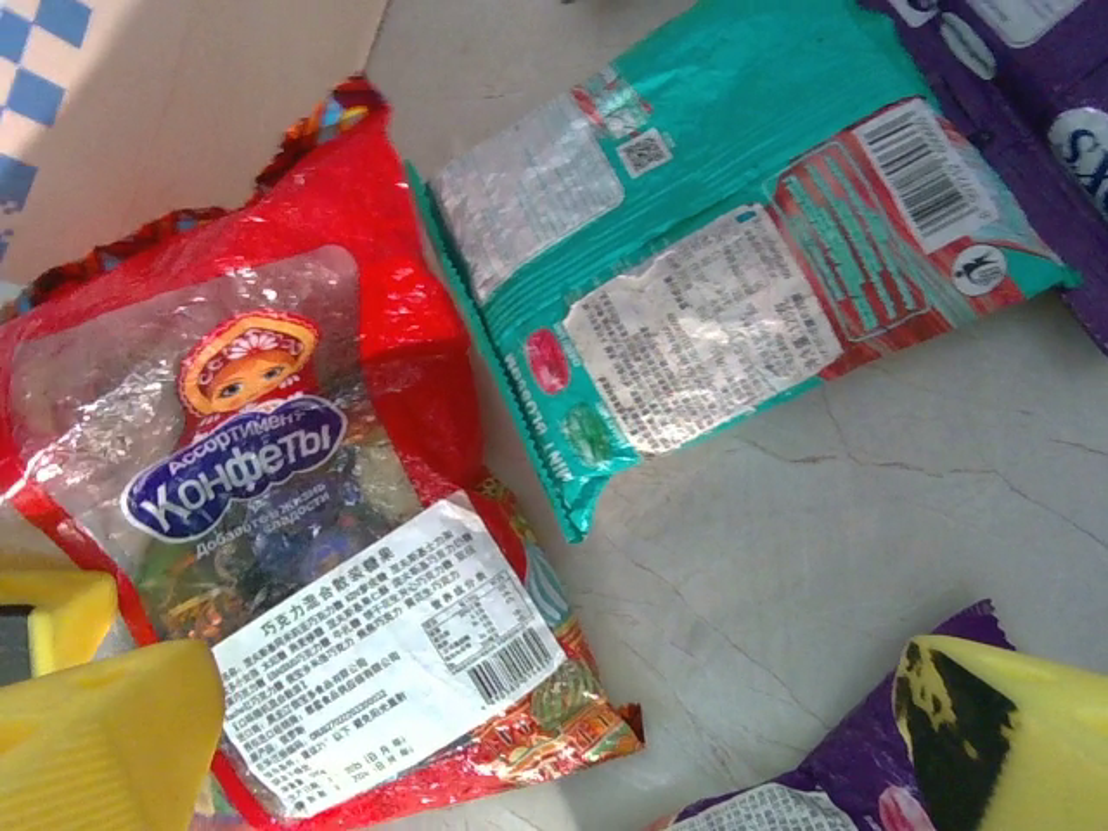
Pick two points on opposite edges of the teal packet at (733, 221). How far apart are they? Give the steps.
Actual size: about 13.2 cm
Edges: (483, 350), (939, 116)
Apparent size = sqrt((939 - 483)^2 + (350 - 116)^2) = 513 px
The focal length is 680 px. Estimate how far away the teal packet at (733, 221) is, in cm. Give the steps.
Distance = focal length * actual size / apparent size = 680 * 13.2 / 513 = 17.5 cm
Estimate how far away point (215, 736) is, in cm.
9.3
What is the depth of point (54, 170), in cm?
19.8
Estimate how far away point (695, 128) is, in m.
0.184
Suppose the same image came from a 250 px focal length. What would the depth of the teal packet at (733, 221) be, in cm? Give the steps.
Distance = focal length * actual size / apparent size = 250 * 13.2 / 513 = 6.4 cm
